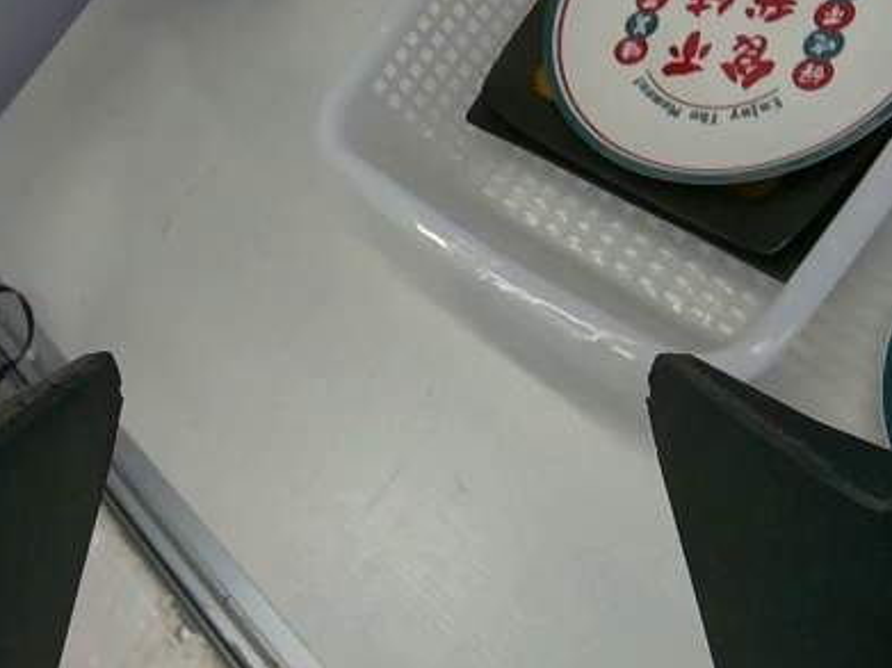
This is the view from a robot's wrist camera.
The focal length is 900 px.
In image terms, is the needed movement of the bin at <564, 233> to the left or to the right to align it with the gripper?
left
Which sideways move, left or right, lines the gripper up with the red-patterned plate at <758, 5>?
right
